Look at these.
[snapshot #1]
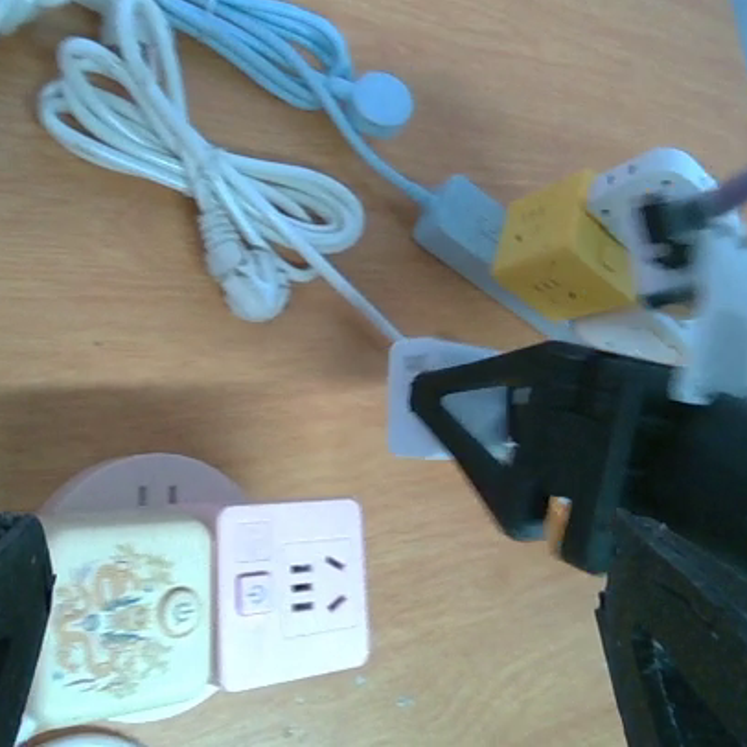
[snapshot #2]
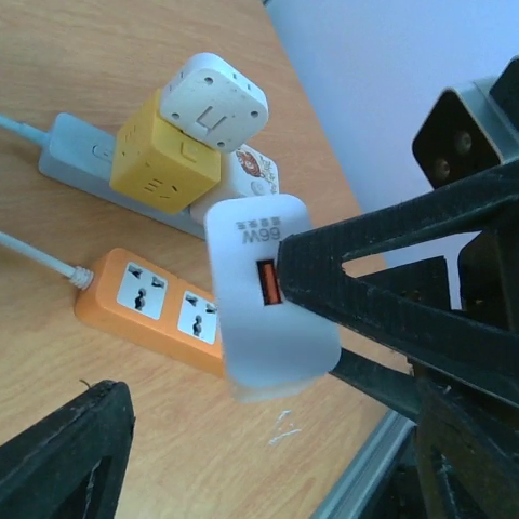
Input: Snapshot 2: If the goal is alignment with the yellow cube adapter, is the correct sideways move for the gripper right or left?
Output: left
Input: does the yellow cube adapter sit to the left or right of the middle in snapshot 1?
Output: right
